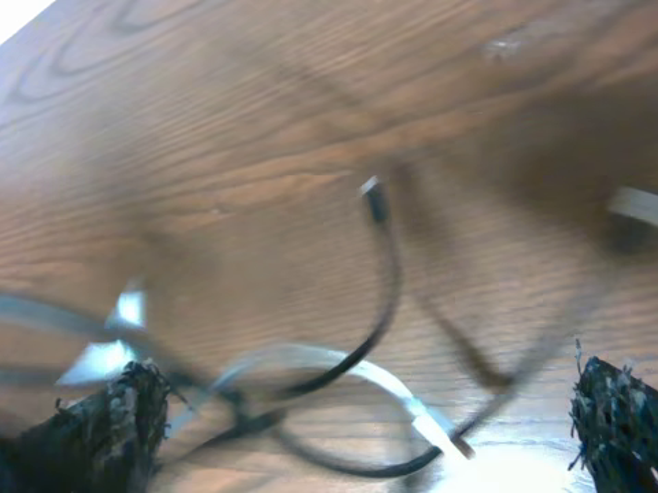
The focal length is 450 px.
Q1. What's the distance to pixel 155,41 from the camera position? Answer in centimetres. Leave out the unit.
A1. 42.9

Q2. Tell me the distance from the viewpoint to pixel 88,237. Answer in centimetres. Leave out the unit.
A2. 43.4

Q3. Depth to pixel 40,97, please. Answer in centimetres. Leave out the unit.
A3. 53.3

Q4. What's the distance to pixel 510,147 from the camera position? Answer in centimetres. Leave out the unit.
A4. 23.5

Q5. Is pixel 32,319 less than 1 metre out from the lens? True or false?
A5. True.

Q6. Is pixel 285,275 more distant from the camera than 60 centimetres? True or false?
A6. False.

